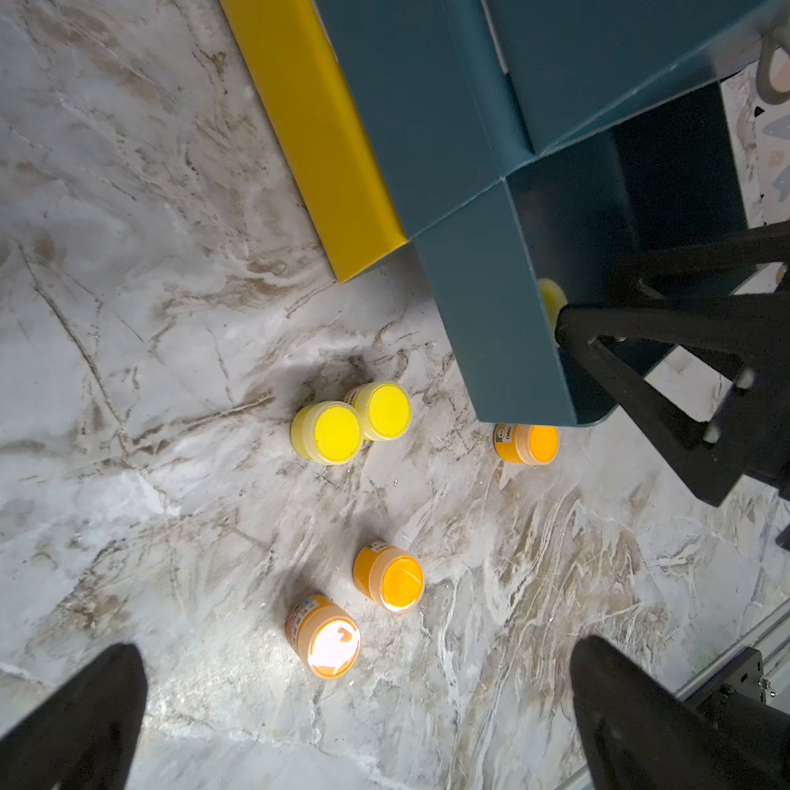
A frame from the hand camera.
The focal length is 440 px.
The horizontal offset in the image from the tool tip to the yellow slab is thirty-eight millimetres left.
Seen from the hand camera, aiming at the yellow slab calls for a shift up.
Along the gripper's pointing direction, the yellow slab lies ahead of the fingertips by two hundred eleven millimetres.
